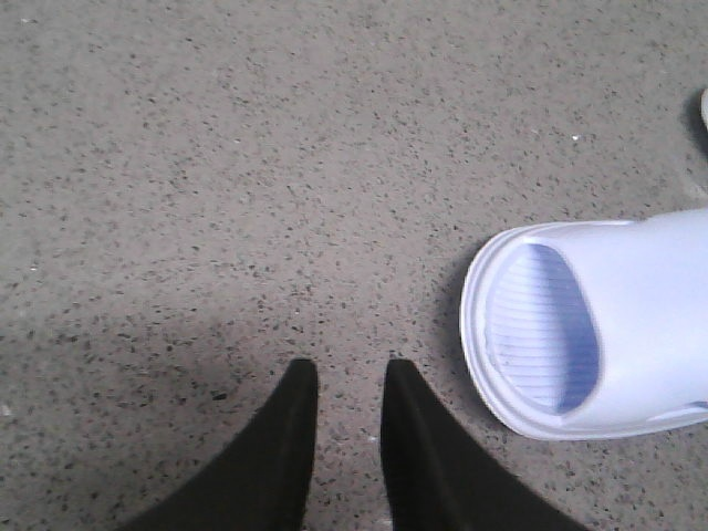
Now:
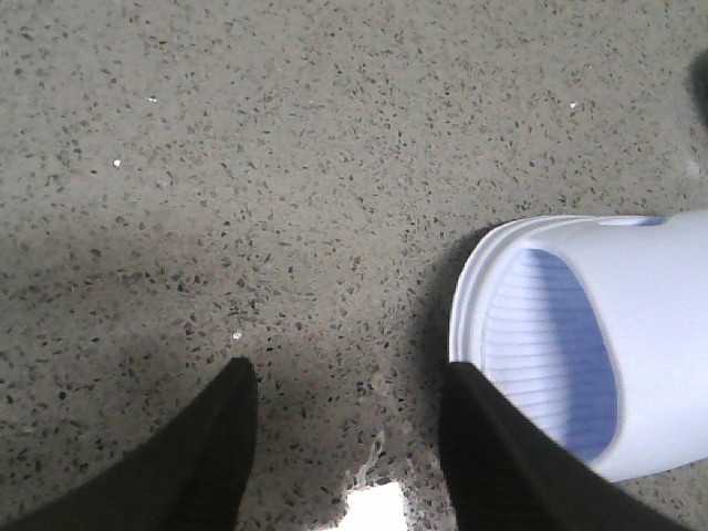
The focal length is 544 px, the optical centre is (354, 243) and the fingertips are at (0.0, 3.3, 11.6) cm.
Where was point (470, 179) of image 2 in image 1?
[485, 196]
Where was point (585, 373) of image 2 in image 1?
[583, 347]
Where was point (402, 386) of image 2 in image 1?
[426, 355]
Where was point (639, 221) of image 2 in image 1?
[628, 222]
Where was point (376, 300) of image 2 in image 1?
[406, 287]
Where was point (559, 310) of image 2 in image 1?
[559, 296]
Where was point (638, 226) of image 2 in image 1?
[626, 225]
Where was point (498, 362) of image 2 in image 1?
[504, 331]
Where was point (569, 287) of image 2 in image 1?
[567, 278]
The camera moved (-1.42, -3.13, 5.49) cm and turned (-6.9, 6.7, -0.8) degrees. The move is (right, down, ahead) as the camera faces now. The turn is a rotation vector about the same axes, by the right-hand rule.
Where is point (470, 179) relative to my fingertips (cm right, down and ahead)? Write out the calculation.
Match in image 1: (485, 196)
Lens distortion: small
With the camera's turn undone = (485, 196) rotated by (6.9, -6.7, 0.8) degrees = (422, 132)
Parallax in x = 422 - 470 = -48 px
Pixels from centre = 422 - 354 = 68 px
Depth = (focal length * move right - pixels from centre * move ahead) / parallax = (544 * (-1.42) - 68 * 5.49) / (-48) = (-772.48 - 373.32) / (-48) = -1145.8 / (-48) = 23.9 cm
Right of the camera = (x - centre x) * depth / focal length = (470 - 354) * 23.9 / 544 = 5.1 cm
Down from the camera = (y - centre y) * depth / focal length = (179 - 243) * 23.9 / 544 = -2.8 cm
From the fingertips = (right, down, depth) - fingertips = (5.1, -2.8, 23.9) - (0.0, 3.3, 11.6) = (5.1, -6.1, 12.3) cm
Between the fingers? no
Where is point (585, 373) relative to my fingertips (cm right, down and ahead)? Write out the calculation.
Match in image 1: (583, 347)
Lens distortion: small
With the camera's turn undone = (583, 347) rotated by (6.9, -6.7, 0.8) degrees = (507, 280)
Parallax in y = 280 - 373 = -93 px
Pixels from centre = 280 - 243 = 37 px
Depth = (focal length * move down - pixels from centre * move ahead) / parallax = (544 * (-3.13) - 37 * 5.49) / (-93) = (-1702.72 - 203.13) / (-93) = -1905.85 / (-93) = 20.5 cm
Right of the camera = (x - centre x) * depth / focal length = (585 - 354) * 20.5 / 544 = 8.7 cm
Down from the camera = (y - centre y) * depth / focal length = (373 - 243) * 20.5 / 544 = 4.9 cm
From the fingertips = (right, down, depth) - fingertips = (8.7, 4.9, 20.5) - (0.0, 3.3, 11.6) = (8.7, 1.6, 8.9) cm
Between the fingers? no
